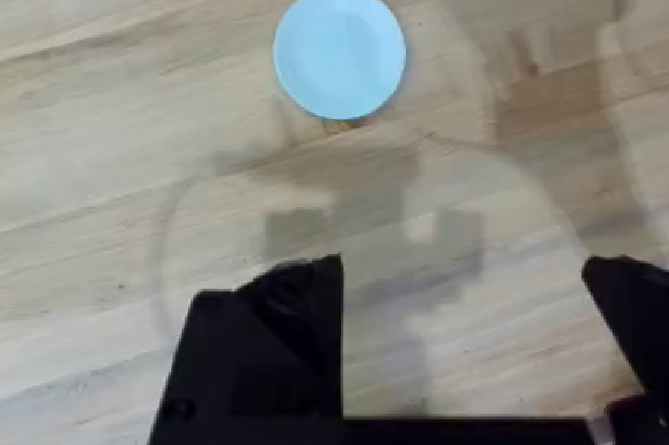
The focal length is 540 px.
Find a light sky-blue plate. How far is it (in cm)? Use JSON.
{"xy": [338, 34], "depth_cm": 46.7}
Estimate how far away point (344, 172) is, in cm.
48.0
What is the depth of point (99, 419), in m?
0.48
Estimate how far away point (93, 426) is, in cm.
47.6
